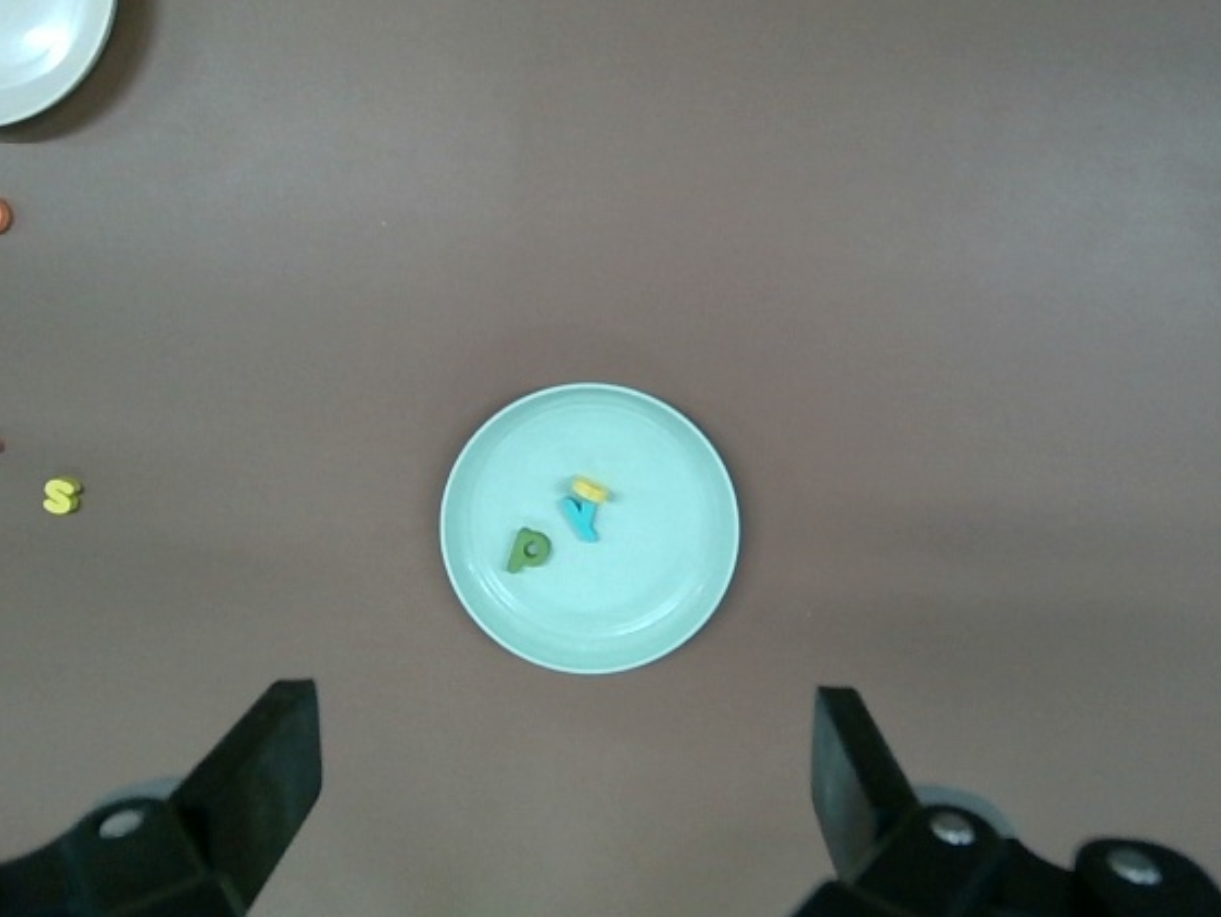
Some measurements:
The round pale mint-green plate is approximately 19.7 centimeters in width.
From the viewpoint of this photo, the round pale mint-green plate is 58.4 centimeters away.
